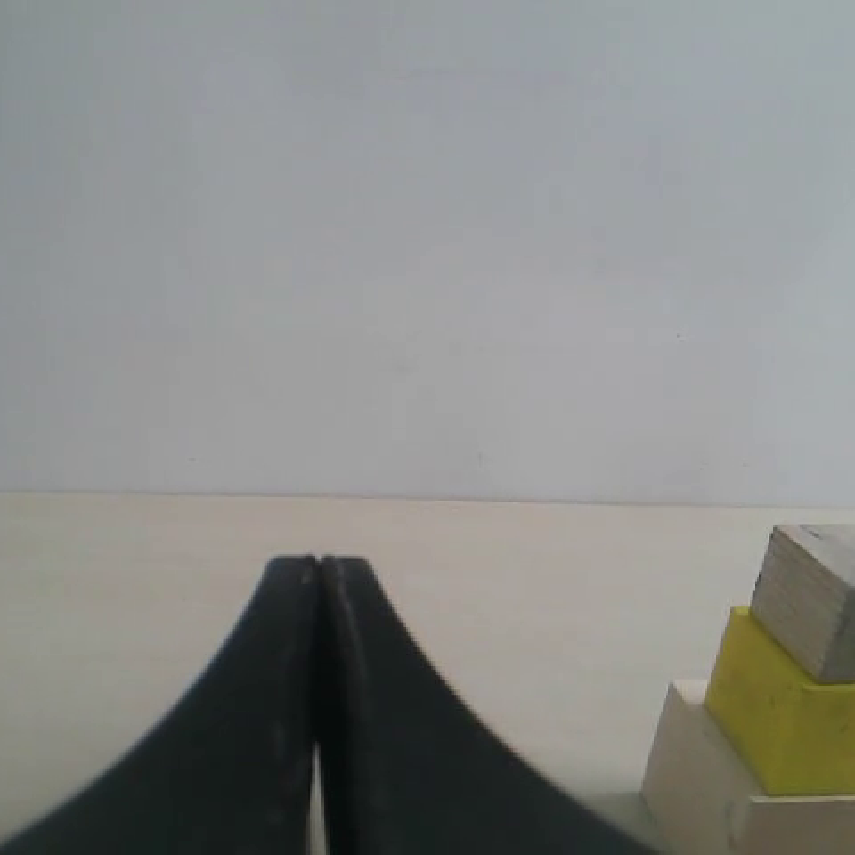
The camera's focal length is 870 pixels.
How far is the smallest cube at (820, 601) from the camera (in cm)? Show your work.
Actual size ≈ 6.7 cm
Opposite edges: (820, 526), (820, 683)
Apparent size = 683 − 526 = 157 px
Depth = focal length × actual size ÷ apparent size = 870 × 6.7 ÷ 157 = 37.1 cm
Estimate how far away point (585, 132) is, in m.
0.668
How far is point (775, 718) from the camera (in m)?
0.393
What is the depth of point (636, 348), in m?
0.743
